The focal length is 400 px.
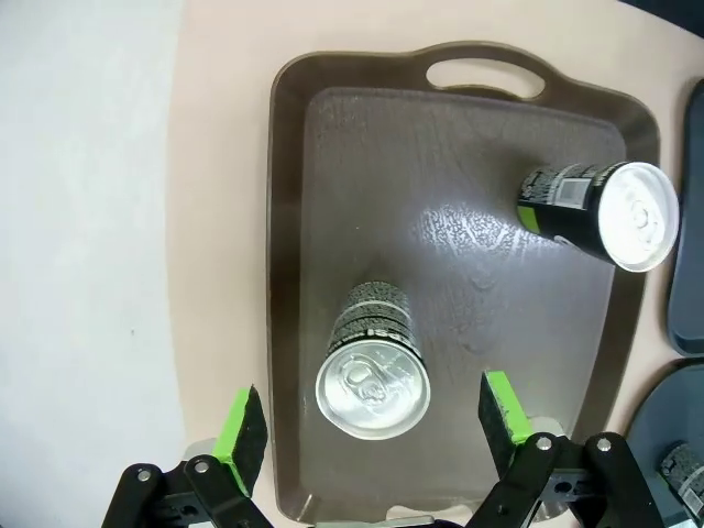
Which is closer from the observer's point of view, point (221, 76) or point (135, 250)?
point (221, 76)

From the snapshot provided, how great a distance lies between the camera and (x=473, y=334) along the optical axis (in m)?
0.290

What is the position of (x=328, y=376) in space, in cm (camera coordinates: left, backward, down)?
(1.0, -17.6, 4.8)

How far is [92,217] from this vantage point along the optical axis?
29.2 centimetres

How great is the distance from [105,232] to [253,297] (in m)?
0.145

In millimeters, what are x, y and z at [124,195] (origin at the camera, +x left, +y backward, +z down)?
(184, -285, -60)

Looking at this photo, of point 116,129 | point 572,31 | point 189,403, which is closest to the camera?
point 572,31

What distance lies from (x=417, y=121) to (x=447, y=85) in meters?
0.034

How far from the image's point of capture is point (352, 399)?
177 mm

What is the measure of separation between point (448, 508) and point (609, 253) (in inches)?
11.76

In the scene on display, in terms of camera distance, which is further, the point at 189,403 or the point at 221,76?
the point at 189,403

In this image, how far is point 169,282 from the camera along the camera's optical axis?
0.979 ft

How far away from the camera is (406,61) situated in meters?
0.232

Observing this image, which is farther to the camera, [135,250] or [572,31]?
[135,250]

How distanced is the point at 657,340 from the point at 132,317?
472 mm

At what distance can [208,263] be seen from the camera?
293mm

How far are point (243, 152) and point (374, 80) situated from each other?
10.5 centimetres

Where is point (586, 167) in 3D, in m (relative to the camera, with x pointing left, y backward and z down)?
(-0.124, -0.180, -0.054)

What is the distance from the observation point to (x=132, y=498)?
0.249 ft

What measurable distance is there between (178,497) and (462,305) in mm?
240

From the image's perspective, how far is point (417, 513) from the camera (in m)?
0.331

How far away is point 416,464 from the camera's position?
32.3 cm

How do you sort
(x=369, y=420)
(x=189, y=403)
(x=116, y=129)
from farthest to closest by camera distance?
(x=189, y=403) > (x=116, y=129) > (x=369, y=420)
